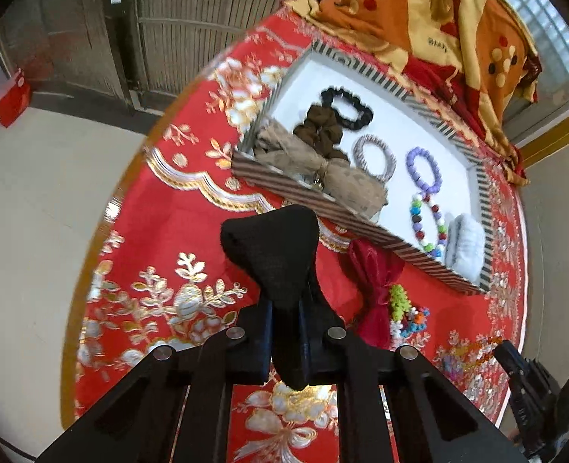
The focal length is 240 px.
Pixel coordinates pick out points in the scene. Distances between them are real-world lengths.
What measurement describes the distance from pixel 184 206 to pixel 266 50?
0.775ft

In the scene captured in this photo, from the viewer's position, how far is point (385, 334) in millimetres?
165

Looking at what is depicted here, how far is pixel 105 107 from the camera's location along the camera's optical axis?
0.935m

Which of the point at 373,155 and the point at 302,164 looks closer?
the point at 302,164

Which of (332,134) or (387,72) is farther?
(387,72)

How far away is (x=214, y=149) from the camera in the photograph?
192mm

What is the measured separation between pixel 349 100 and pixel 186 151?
0.198 metres

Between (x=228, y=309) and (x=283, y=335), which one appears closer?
(x=283, y=335)

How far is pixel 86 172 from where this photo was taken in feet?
2.817

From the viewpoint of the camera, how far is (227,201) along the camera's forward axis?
0.185 m

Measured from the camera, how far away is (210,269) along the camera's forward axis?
169mm

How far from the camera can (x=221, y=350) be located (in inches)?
2.51

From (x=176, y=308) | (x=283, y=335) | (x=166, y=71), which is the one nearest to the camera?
(x=283, y=335)

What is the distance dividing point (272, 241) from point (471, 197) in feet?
1.173

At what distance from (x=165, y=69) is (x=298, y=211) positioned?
1115 millimetres

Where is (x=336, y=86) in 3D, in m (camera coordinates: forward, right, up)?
(0.259, 0.068, 0.188)

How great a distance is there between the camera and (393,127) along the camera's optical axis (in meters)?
0.269

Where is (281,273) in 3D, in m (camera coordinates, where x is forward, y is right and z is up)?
(0.106, -0.001, -0.019)

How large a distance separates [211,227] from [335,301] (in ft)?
0.386

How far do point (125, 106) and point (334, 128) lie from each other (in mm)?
1313

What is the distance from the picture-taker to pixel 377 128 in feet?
0.842

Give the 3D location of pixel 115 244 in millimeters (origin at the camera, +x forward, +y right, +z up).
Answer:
(141, -124, -10)

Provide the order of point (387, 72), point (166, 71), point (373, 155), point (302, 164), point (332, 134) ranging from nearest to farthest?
point (302, 164) → point (332, 134) → point (373, 155) → point (387, 72) → point (166, 71)
